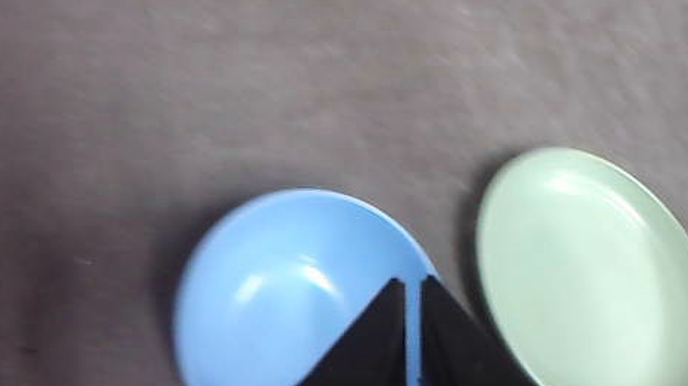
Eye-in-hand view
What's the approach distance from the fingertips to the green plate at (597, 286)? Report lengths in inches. ~12.0 in
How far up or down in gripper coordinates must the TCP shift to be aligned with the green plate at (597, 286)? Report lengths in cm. Down 19.7 cm
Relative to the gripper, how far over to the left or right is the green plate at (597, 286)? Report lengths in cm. Right 13.0 cm
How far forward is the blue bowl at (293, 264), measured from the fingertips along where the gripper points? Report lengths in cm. ~22.1 cm
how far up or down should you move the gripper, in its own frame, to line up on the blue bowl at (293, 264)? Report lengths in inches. Down 5.0 in
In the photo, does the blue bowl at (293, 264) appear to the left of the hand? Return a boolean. True
